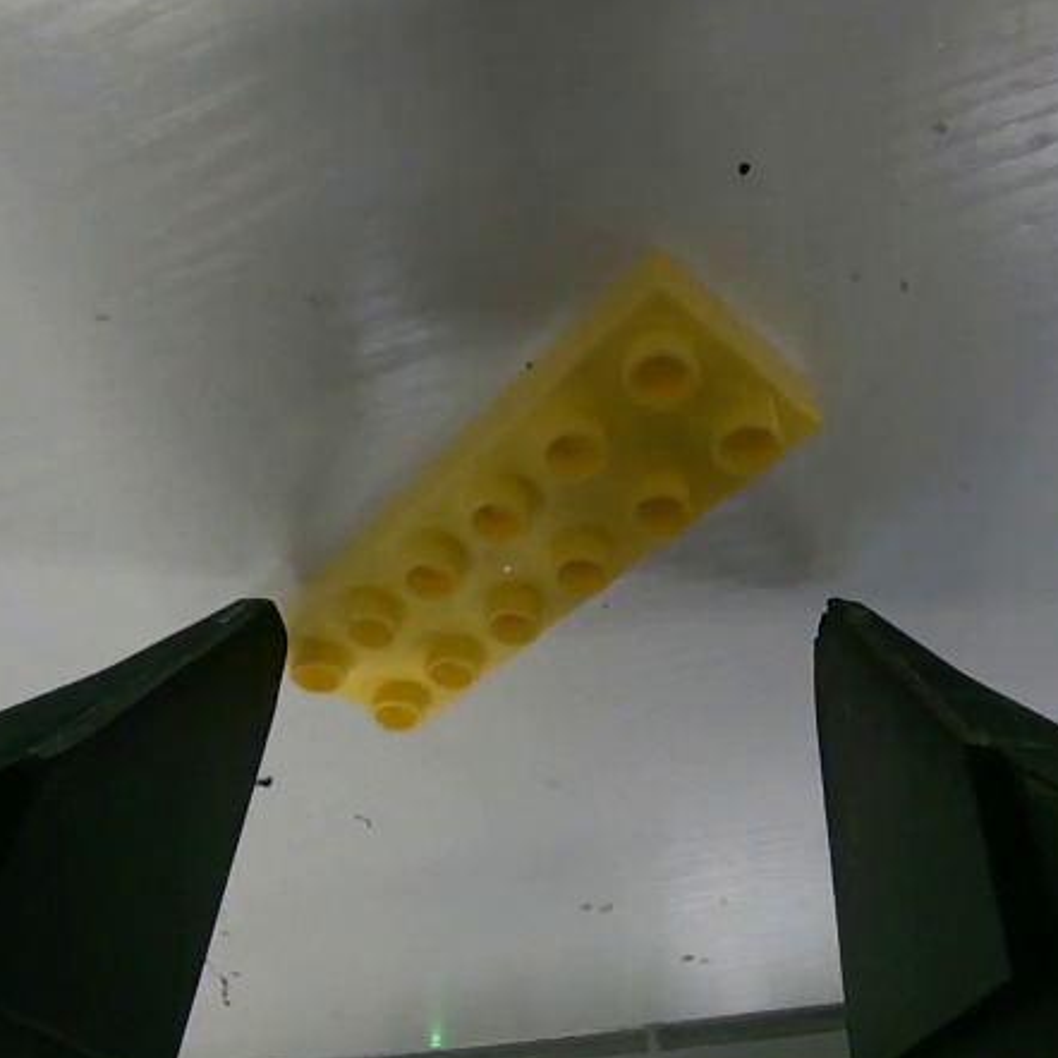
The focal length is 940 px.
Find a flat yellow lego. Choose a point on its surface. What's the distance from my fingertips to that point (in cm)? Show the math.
Where the fingertips would meet: at (517, 626), depth ≈ 14.9 cm
Flat yellow lego: at (556, 525), depth ≈ 13.9 cm
Forward = object depth - fingertip depth = 13.9 - 14.9 = -1.0 cm
Right of the fingertips ≈ 0.6 cm
Down from the fingertips ≈ -1.6 cm
Total distance = √(forward² + right² + down²) = √((-1.0)² + 0.6² + (-1.6)²) = 2.0 cm
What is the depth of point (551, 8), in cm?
10.0
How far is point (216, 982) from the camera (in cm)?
27.8
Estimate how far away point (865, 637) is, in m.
0.123
